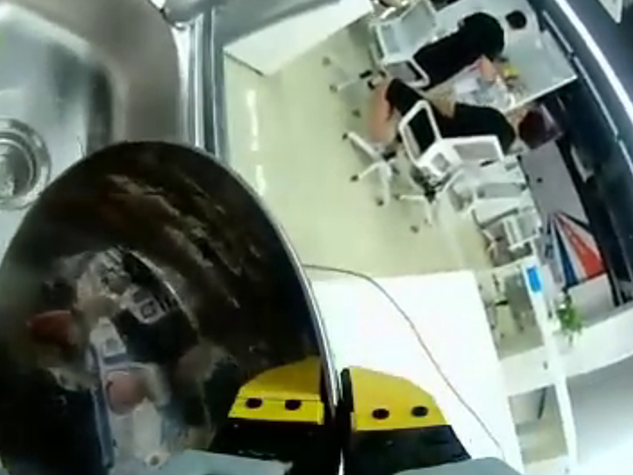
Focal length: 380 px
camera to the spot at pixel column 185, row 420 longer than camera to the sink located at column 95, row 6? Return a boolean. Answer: False
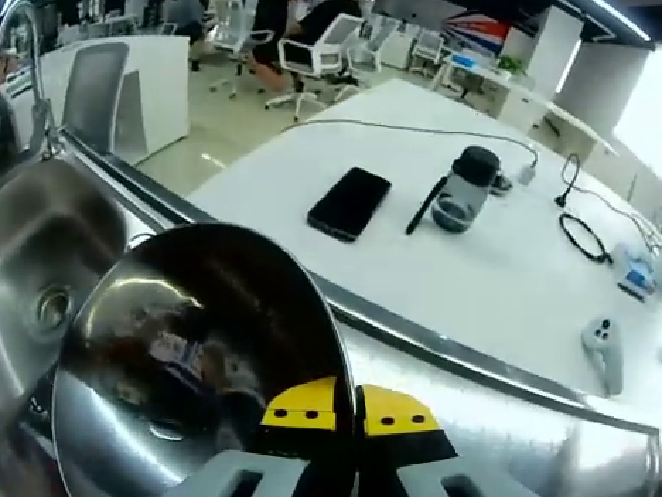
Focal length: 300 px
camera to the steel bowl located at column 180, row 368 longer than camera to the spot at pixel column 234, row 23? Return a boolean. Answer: False
